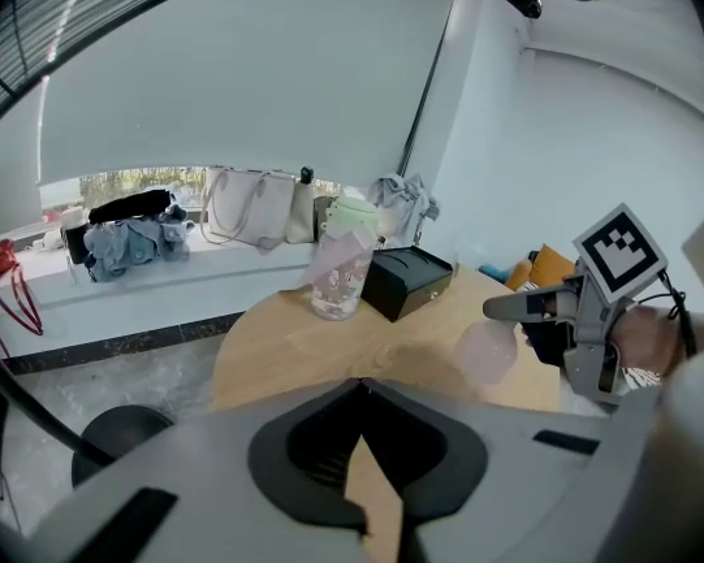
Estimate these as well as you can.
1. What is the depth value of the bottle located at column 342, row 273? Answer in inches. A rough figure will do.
Approx. 10 inches
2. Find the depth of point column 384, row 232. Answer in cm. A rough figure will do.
Approx. 109 centimeters
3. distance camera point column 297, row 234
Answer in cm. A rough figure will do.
Approx. 71 centimeters
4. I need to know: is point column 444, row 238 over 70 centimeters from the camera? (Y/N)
Y
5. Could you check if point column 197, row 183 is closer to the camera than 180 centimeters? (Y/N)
Y
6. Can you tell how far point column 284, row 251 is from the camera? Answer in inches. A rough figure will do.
Approx. 28 inches
